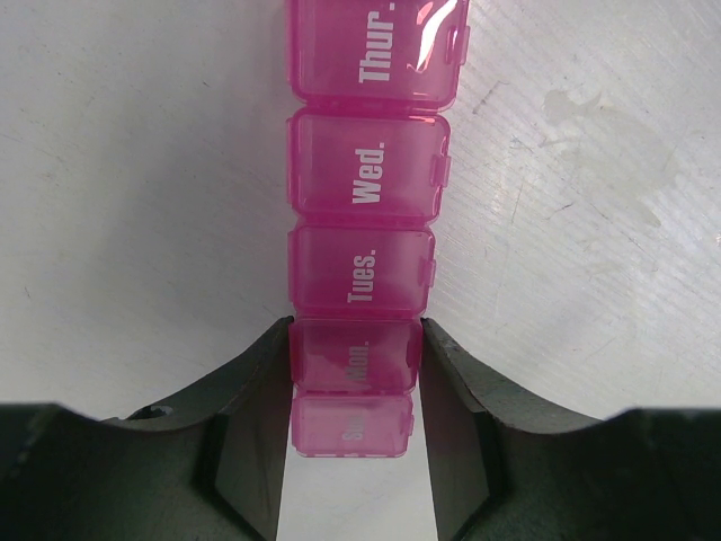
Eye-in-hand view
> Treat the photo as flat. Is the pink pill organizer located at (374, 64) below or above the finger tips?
above
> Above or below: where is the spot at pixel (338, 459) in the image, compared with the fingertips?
below
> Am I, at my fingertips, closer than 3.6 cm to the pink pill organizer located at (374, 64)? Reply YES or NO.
NO
